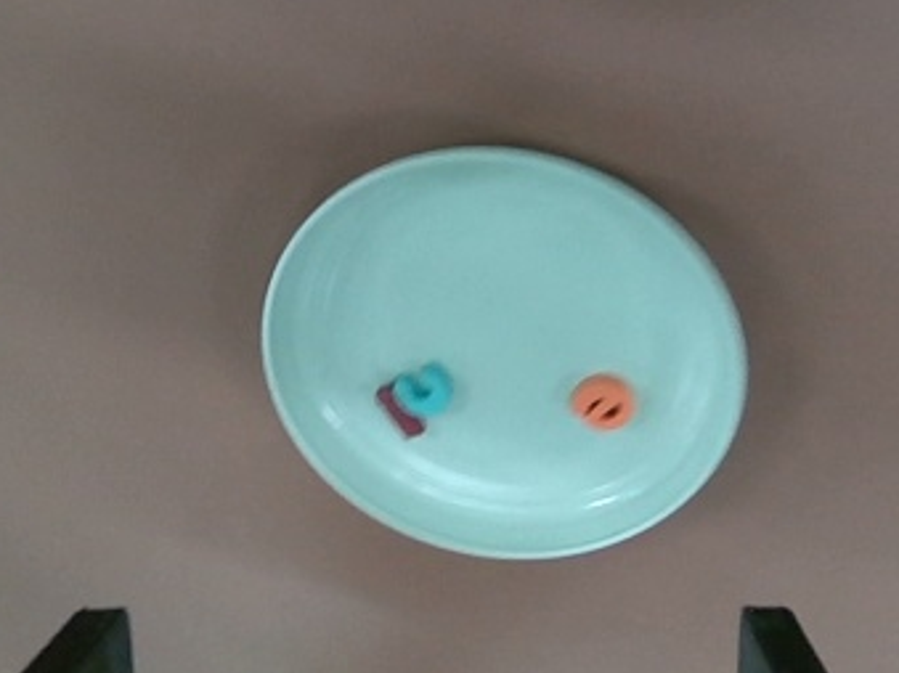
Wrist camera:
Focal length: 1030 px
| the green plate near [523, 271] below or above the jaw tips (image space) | above |
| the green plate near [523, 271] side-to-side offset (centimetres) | 1.8 right |
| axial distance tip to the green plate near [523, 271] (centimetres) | 26.1 |
